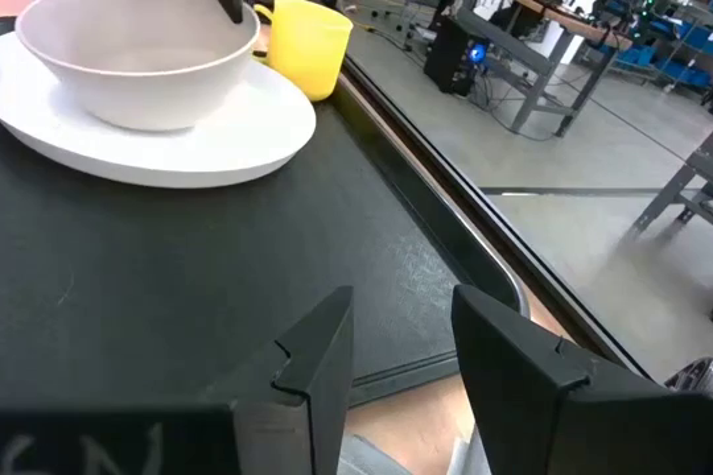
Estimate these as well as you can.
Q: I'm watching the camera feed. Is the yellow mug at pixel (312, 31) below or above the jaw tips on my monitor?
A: Above.
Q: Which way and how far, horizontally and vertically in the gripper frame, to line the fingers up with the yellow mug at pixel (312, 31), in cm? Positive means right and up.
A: (-7.3, 10.2)
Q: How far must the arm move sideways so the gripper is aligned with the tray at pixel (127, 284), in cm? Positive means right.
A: -14.9
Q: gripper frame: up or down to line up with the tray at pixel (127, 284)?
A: down
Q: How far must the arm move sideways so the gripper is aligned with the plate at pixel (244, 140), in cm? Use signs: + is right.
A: -12.5
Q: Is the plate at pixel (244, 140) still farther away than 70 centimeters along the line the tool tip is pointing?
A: No.
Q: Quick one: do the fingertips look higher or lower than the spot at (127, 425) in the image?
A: Higher.
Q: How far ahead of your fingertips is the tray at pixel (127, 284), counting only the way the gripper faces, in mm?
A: 121
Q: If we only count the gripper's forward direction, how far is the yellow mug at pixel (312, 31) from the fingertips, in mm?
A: 398
